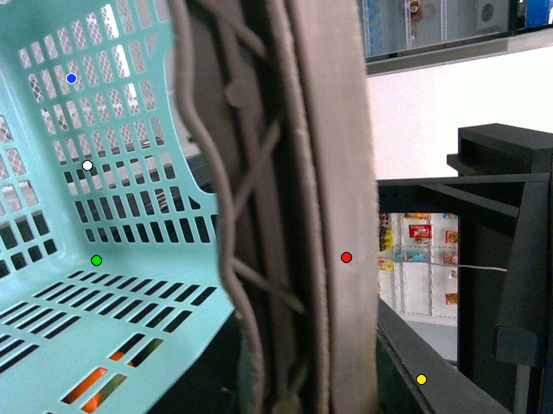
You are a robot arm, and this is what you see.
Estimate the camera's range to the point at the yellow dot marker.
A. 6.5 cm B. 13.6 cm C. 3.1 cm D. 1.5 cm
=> A
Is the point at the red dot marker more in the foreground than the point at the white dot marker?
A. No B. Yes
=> B
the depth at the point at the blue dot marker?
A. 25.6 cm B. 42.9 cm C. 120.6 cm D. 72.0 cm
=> A
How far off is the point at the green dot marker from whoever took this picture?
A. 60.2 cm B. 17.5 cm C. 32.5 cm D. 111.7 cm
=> C
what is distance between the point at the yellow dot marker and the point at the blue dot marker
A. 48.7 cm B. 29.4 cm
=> B
